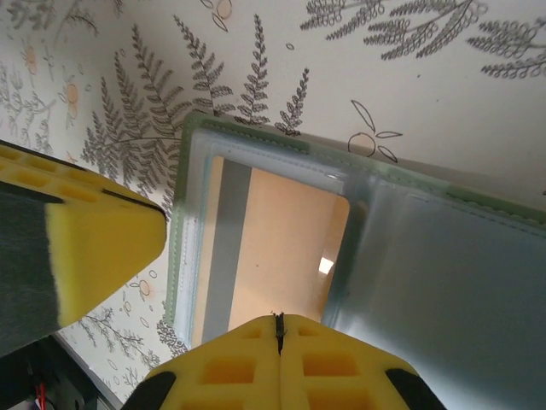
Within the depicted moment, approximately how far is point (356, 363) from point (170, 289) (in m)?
0.125

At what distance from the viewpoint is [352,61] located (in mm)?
98

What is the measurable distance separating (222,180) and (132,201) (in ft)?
0.114

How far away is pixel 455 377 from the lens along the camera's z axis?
92 mm

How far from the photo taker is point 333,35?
10.0 cm

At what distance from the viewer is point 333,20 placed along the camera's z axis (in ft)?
0.325

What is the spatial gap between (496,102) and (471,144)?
11mm

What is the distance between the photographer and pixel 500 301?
83 millimetres

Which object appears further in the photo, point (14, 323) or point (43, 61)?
point (43, 61)

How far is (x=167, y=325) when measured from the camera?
17.7cm

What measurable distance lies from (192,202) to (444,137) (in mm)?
100

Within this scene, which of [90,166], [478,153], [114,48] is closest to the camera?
[478,153]

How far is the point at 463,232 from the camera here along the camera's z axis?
0.085 meters

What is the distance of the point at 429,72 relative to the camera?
0.087 metres

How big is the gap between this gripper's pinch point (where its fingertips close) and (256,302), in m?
0.036

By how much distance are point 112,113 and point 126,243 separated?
0.103 metres

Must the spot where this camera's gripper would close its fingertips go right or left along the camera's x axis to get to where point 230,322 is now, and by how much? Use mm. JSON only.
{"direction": "left", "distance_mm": 20}

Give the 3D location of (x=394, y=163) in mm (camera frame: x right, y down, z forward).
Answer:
(34, -12, 96)

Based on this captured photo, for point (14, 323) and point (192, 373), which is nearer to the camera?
point (192, 373)

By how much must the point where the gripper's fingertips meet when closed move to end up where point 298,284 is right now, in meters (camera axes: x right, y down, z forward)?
(0.007, -0.008, 0.022)

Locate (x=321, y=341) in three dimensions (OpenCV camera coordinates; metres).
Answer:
(0.010, 0.030, 0.074)

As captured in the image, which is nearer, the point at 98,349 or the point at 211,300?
the point at 211,300

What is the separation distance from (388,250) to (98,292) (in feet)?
0.277

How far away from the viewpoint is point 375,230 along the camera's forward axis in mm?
97

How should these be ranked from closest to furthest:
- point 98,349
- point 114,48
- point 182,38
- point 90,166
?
point 182,38, point 114,48, point 90,166, point 98,349

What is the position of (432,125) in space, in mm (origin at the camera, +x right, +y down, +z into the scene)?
(42, -21, 88)

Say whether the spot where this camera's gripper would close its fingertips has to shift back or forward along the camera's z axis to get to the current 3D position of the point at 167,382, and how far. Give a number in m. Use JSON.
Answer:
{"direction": "back", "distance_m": 0.034}
